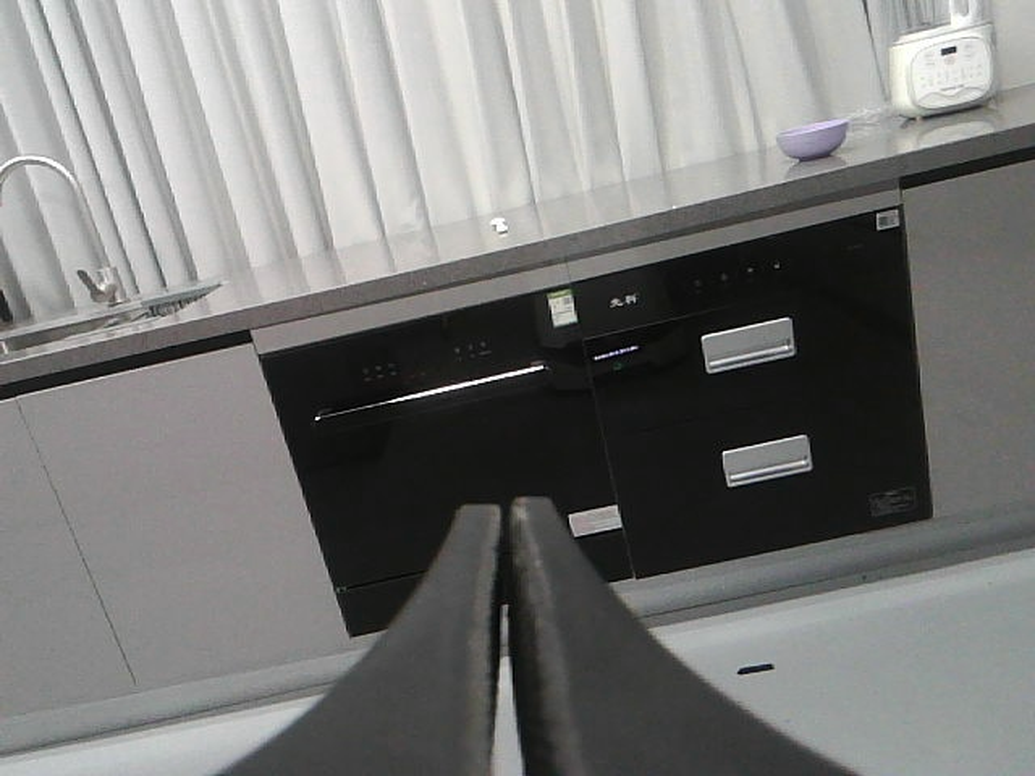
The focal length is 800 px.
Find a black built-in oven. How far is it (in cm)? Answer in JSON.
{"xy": [418, 419], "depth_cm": 150.3}
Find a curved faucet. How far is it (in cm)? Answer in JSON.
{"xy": [105, 286], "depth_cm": 190.3}
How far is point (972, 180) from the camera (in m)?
1.390
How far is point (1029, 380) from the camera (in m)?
1.502
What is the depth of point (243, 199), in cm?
204.3
